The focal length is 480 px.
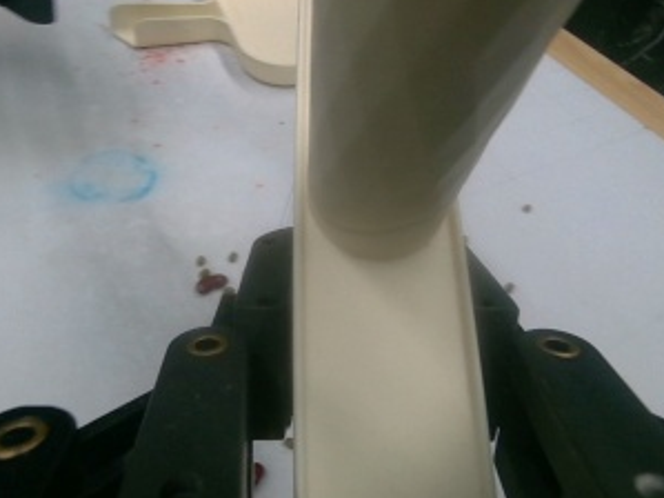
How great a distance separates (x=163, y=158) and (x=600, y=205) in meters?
0.285

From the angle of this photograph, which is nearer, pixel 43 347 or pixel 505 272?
pixel 43 347

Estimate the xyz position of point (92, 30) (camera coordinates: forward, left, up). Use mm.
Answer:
(373, 189, 172)

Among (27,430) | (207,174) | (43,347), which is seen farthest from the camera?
(207,174)

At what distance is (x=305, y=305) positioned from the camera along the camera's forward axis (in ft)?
0.263

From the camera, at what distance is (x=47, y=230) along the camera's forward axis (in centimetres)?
25.1

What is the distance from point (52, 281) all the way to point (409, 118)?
228 mm

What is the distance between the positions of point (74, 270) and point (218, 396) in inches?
8.32

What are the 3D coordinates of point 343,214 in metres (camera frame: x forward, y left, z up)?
(0.083, -0.002, 0.006)

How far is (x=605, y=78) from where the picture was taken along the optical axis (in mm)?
465

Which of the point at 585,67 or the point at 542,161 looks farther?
the point at 585,67

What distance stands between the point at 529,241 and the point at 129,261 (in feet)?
0.752

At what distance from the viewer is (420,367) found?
7.4 cm

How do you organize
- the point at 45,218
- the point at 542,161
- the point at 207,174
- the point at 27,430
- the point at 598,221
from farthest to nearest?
the point at 542,161, the point at 598,221, the point at 207,174, the point at 45,218, the point at 27,430

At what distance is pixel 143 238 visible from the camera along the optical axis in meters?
0.256

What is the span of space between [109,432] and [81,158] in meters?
0.266

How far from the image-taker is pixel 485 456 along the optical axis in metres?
0.068

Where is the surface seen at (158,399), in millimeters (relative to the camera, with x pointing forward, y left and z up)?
(61, 22, -19)

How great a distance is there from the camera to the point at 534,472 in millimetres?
66

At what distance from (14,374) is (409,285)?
198 mm

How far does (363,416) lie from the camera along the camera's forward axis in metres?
0.070

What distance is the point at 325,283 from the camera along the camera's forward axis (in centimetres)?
8.2

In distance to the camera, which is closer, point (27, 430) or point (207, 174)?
point (27, 430)
